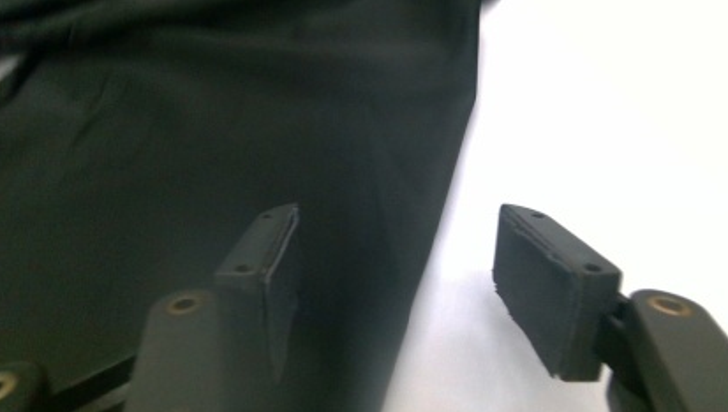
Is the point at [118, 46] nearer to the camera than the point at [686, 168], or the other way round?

the point at [686, 168]

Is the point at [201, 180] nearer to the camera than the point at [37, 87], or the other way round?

the point at [201, 180]

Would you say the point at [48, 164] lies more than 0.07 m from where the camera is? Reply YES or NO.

YES

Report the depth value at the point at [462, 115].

roughly 0.154 m

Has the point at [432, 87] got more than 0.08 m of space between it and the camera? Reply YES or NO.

YES

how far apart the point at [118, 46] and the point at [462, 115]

roughly 0.174 m

